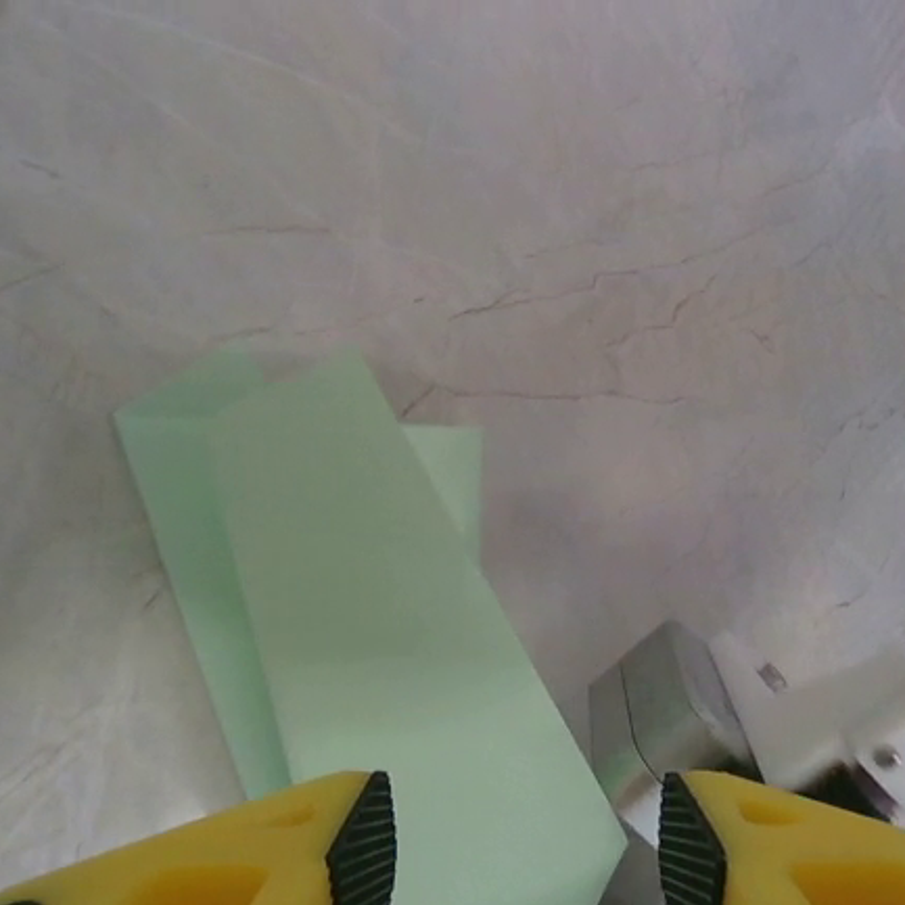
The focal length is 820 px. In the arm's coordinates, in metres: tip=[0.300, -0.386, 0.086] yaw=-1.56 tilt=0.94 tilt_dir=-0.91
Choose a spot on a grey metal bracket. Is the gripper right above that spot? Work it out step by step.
Grey metal bracket: pixel (782, 730)
Spot straight below the gripper: (237, 728)
Gap right in the image ≈ 0.048 m
Gap up in the image ≈ 0.002 m
Image right, in the arm's axes = (cos(yaw), sin(yaw)) = (cos(-1.56), sin(-1.56)) = (0.011, -1.000)
Image up, in the arm's axes = (-sin(yaw), cos(yaw)) = (1.000, 0.011)
Move = gap right × image right + gap up × image up = 0.048 × (0.011, -1.000) + 0.002 × (1.000, 0.011) = (0.003, -0.048) m
New position = tip + move = (0.300, -0.386) + (0.003, -0.048) = (0.303, -0.434) m
Distance to move = √(0.003² + (-0.048)²) = 0.048 m
Lined up (within 0.02 m)? 0.048 ≥ 0.02, so no
